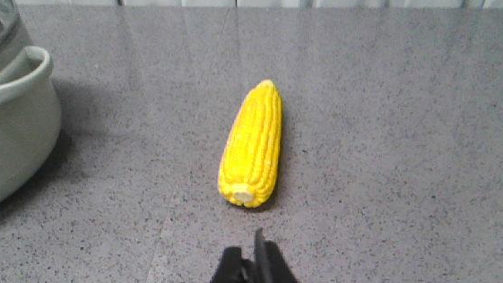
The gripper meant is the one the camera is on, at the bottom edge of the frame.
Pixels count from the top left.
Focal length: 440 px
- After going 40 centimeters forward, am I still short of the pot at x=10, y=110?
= No
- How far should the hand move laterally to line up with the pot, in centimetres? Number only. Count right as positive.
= -19.6
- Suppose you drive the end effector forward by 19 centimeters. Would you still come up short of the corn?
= Yes
